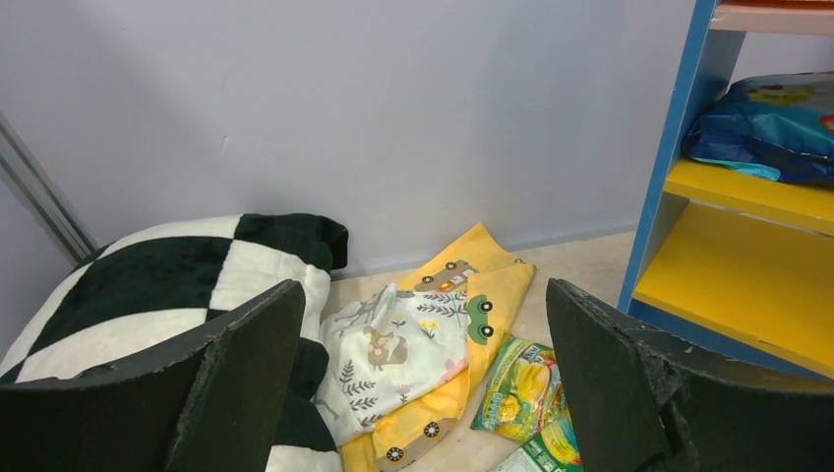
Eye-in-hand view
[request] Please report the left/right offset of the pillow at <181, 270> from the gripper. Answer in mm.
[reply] Estimate: 259 millimetres left.
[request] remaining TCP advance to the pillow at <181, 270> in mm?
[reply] 180 millimetres ahead.
